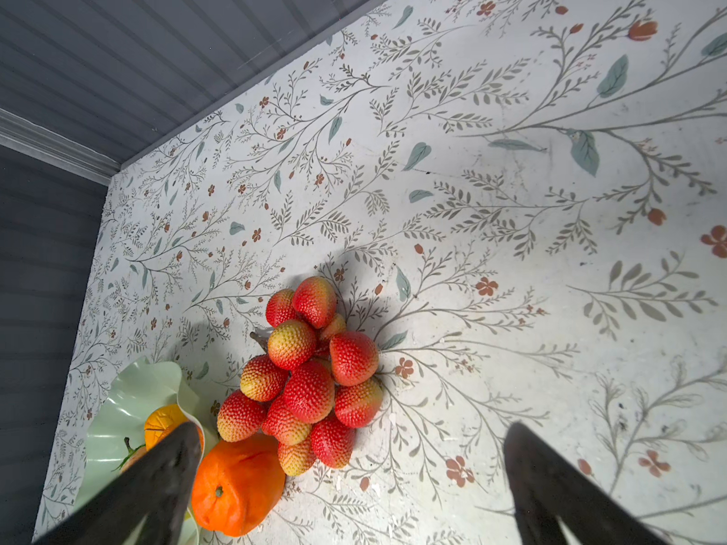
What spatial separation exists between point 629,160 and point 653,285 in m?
0.080

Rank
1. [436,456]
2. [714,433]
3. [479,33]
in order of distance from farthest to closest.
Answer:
1. [479,33]
2. [436,456]
3. [714,433]

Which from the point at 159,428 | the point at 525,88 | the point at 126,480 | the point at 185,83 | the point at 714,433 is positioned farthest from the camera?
the point at 185,83

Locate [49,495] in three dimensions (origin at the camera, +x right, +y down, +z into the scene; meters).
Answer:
(-0.544, 0.362, 0.518)

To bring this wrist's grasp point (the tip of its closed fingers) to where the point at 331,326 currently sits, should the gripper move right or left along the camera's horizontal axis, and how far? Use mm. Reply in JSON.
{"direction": "left", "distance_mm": 23}

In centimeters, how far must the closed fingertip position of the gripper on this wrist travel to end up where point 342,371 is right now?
13.4

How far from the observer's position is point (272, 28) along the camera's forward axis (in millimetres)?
430

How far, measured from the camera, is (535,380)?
0.212 metres

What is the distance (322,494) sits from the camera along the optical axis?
0.891ft

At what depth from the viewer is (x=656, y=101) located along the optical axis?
20.9 centimetres

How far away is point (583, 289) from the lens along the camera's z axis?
20.9 centimetres

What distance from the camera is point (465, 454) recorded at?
0.734 ft

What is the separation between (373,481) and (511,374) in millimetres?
137

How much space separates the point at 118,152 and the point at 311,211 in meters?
0.633

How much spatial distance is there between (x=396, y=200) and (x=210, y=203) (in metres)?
0.307

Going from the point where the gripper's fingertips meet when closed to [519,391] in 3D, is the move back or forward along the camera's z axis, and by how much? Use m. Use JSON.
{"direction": "forward", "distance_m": 0.120}

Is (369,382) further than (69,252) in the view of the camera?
No

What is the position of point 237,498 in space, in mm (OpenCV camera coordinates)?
(-100, 168, 243)

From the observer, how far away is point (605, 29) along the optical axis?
0.233m

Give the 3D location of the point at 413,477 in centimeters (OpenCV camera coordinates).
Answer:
(3.8, 14.6, 23.7)

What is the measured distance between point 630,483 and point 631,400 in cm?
4.2

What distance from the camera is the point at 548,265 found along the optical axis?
221 millimetres

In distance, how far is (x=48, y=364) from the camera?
593 millimetres

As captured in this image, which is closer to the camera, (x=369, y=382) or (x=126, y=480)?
(x=126, y=480)

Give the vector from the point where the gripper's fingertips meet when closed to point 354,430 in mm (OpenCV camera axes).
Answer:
(-4, 75, 163)

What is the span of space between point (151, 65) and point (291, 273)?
431 mm

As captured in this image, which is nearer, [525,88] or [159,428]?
[525,88]
